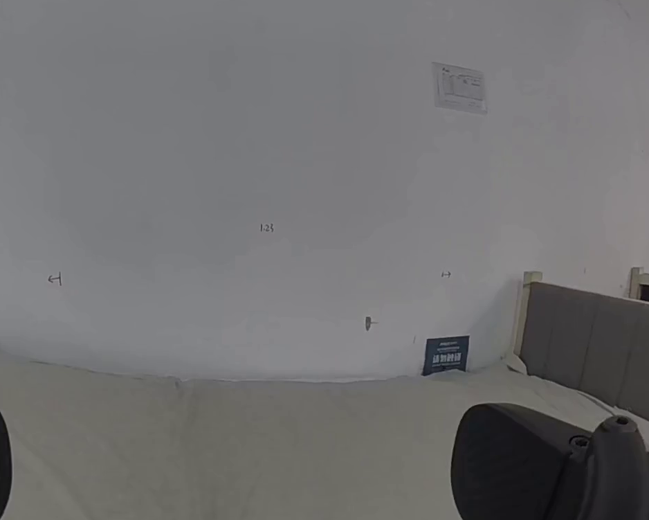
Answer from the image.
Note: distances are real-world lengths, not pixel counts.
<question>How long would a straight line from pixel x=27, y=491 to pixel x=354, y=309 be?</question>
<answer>99.3 centimetres</answer>
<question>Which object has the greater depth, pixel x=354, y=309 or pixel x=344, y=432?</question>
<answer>Pixel x=354, y=309</answer>
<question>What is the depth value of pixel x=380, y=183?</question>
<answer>122.8 centimetres</answer>
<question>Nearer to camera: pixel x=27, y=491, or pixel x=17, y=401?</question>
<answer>Pixel x=27, y=491</answer>
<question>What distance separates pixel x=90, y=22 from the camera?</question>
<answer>93.4 centimetres</answer>
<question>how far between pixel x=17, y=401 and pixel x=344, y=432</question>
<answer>75.9 centimetres</answer>
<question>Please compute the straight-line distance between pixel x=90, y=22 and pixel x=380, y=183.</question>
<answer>107.3 centimetres</answer>
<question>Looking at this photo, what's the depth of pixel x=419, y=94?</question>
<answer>124.1 centimetres</answer>
